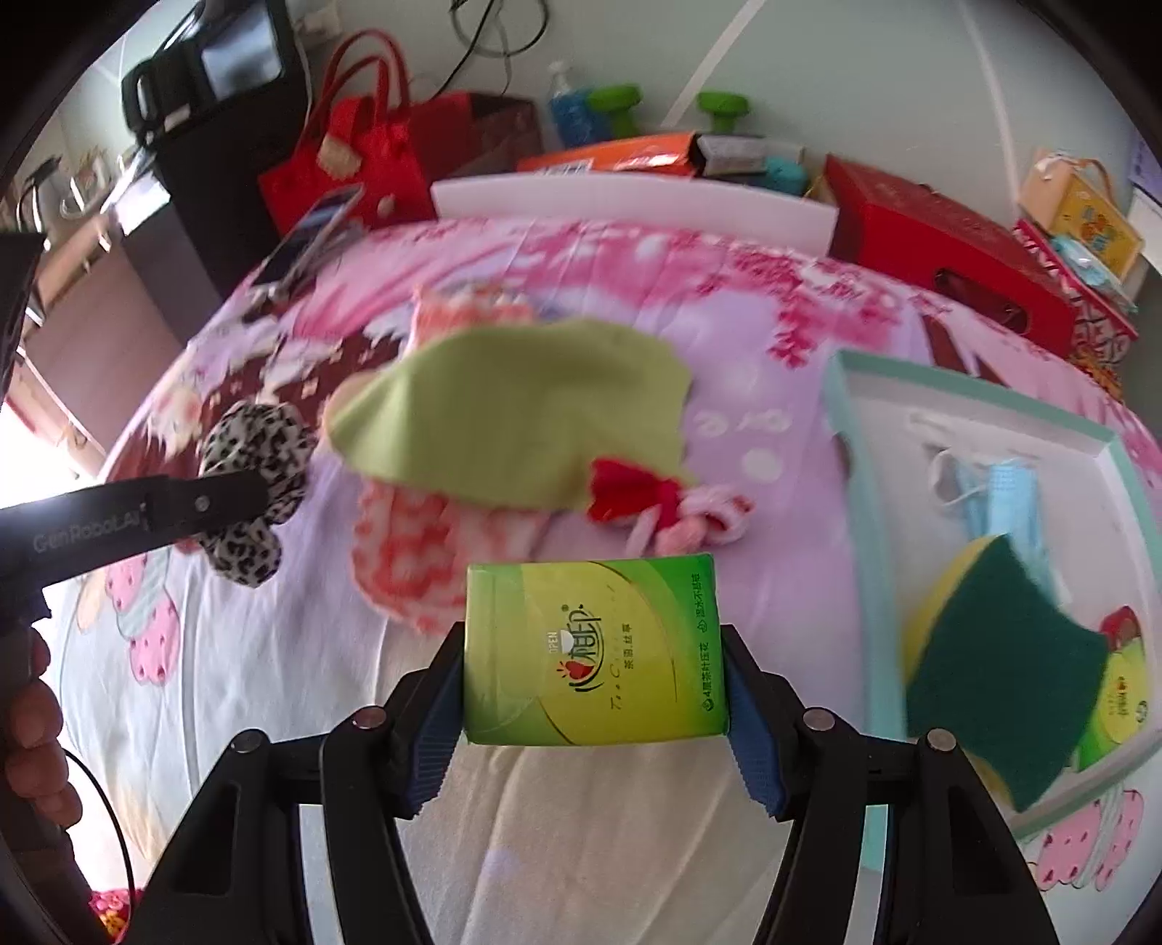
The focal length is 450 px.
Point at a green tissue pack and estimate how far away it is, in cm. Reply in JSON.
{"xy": [574, 651], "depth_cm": 9.9}
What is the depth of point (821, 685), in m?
0.139
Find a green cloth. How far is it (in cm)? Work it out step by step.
Position in the image: (494, 415)
Edge pixels: (508, 325), (508, 507)
Apparent size = 507 - 325 = 182 px
Physical size: about 6.8 cm
Distance from the camera = focal length * physical size / apparent size = 450 * 6.8 / 182 = 16.8 cm
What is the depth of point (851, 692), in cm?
13.6
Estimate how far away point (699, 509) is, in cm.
15.5
